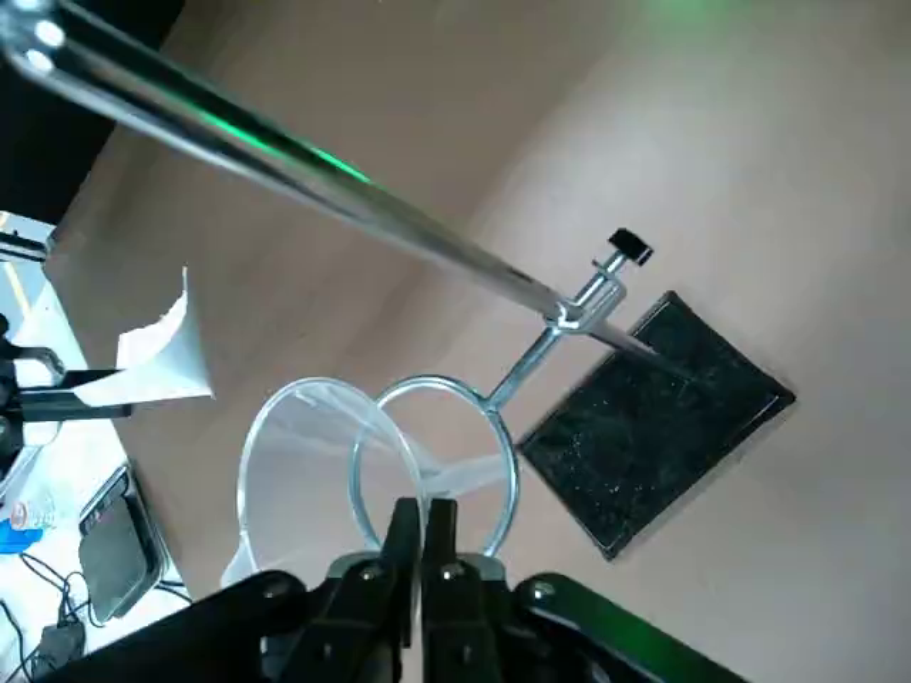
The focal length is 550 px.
Measure the width of the black base plate seen at (634, 437) from the image. Measure in millimetres. Answer in JSON. -> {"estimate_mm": 127}
Tell me how long the black base plate seen at (634, 437) is, end to end. Measure in millimetres. Answer in JSON. -> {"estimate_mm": 201}
What's the distance to the black base plate seen at (634, 437) from the camera position (millimetres)? Answer in JSON. -> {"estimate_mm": 483}
